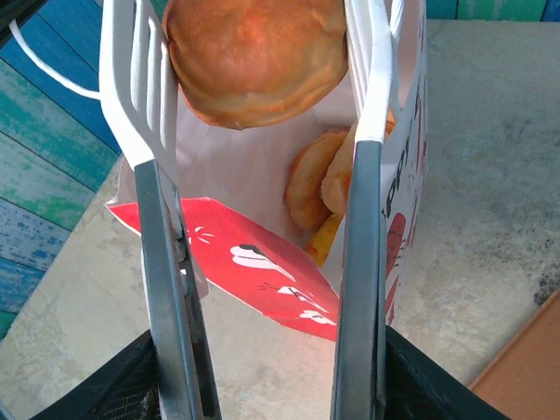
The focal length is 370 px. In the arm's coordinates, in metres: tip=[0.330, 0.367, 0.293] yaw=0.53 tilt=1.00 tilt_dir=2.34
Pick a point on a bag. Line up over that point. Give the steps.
Bag: pixel (212, 169)
Going straight down, the gripper lands at: (378, 389)
Offset right in the image ≈ -0.074 m
Offset up in the image ≈ 0.131 m
Image right, in the arm's axes = (cos(yaw), sin(yaw)) = (cos(0.53), sin(0.53)) = (0.863, 0.506)
Image up, in the arm's axes = (-sin(yaw), cos(yaw)) = (-0.506, 0.863)
Move = offset right · image right + offset up · image up = -0.074 · (0.863, 0.506) + 0.131 · (-0.506, 0.863) = (-0.130, 0.076) m
Goal = tip + move = (0.330, 0.367) + (-0.130, 0.076) = (0.200, 0.443) m
Distance to move = √((-0.130)² + 0.076²) = 0.151 m
Lined up before the move (within 0.02 m)? 0.151 ≥ 0.02, so no
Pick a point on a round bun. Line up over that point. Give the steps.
Round bun: pixel (255, 62)
Going straight down, the gripper lands at: (378, 389)
Offset right in the image ≈ 0.001 m
Offset up in the image ≈ 0.092 m
Image right, in the arm's axes = (cos(yaw), sin(yaw)) = (cos(0.53), sin(0.53)) = (0.863, 0.506)
Image up, in the arm's axes = (-sin(yaw), cos(yaw)) = (-0.506, 0.863)
Move = offset right · image right + offset up · image up = 0.001 · (0.863, 0.506) + 0.092 · (-0.506, 0.863) = (-0.046, 0.080) m
Goal = tip + move = (0.330, 0.367) + (-0.046, 0.080) = (0.284, 0.447) m
Distance to move = √((-0.046)² + 0.080²) = 0.092 m
Lined up before the move (within 0.02 m)? 0.092 ≥ 0.02, so no
